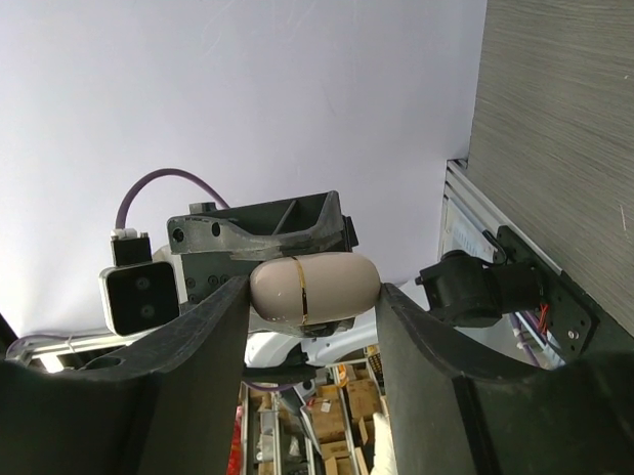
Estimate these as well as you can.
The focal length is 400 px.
the surface at (624, 183) depth estimate = 36 centimetres
the surface at (415, 185) observed depth = 76 centimetres
spatial distance the surface at (434, 334) to the surface at (225, 344) = 5 centimetres
